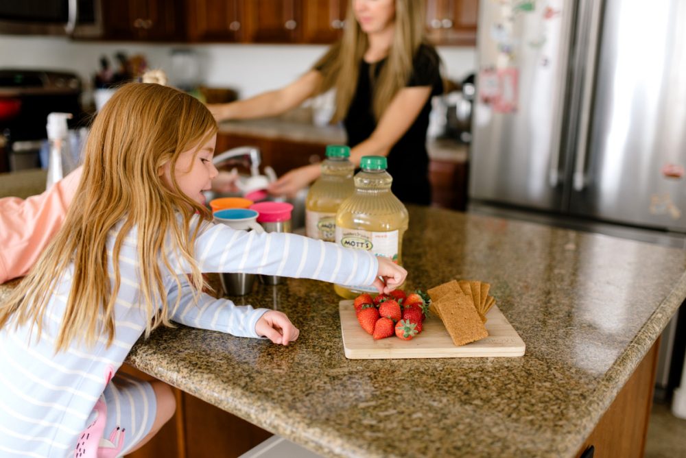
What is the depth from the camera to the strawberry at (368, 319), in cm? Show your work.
Edge pixels: (370, 306), (370, 335)
Actual span across the line of sight ~ 4.8 cm
Span in the image = 335 - 306 = 29 px
Focal length ~ 610 px
Distance = focal length * actual span / span in the image = 610 * 4.8 / 29 = 101.0 cm
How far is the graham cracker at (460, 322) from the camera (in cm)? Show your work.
Edge pixels: (448, 294), (474, 342)
Actual span across the line of sight ~ 8.8 cm
Span in the image = sqrt((474 - 448)**2 + (342 - 294)**2) = 55 px
Distance = focal length * actual span / span in the image = 610 * 8.8 / 55 = 97.6 cm
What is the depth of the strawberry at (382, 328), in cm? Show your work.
Edge pixels: (383, 317), (383, 338)
Actual span across the line of sight ~ 3.4 cm
Span in the image = 338 - 317 = 21 px
Distance = focal length * actual span / span in the image = 610 * 3.4 / 21 = 98.8 cm
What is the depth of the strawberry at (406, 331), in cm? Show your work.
Edge pixels: (394, 331), (418, 331)
Actual span across the line of sight ~ 3.7 cm
Span in the image = 418 - 394 = 24 px
Distance = focal length * actual span / span in the image = 610 * 3.7 / 24 = 94.0 cm
